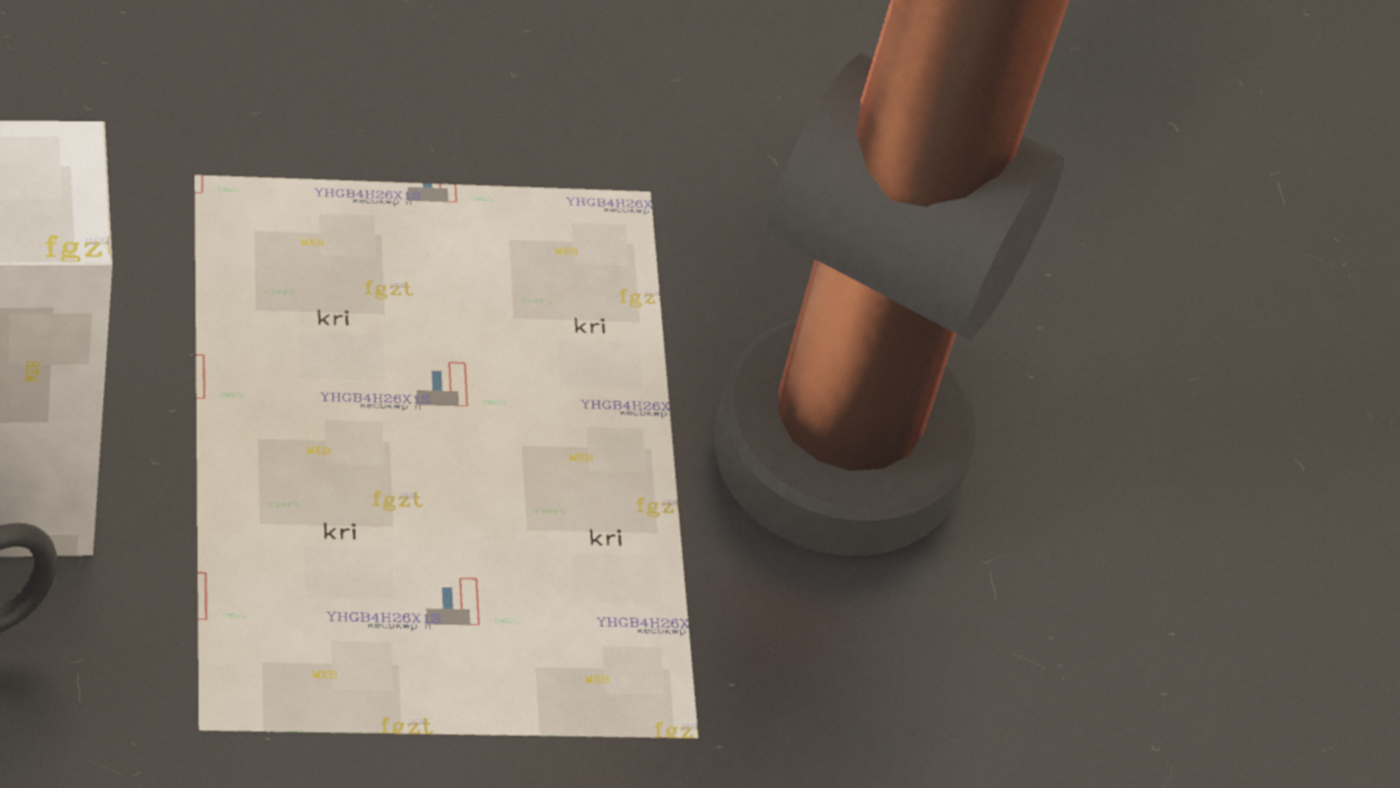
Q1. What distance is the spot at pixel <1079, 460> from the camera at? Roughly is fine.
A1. Roughly 1.9 m.

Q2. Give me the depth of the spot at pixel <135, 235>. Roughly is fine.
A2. Estimated at 1.9 m.

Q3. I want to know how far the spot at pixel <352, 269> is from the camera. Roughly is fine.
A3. Its depth is about 1.9 m.

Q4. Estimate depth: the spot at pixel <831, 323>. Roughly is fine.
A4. Approximately 1.8 m.

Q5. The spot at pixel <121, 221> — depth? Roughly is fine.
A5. About 1.9 m.

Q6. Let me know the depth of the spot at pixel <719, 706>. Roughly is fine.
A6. Close to 1.8 m.

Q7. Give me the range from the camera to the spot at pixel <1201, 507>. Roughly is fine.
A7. The depth is 1.9 m.

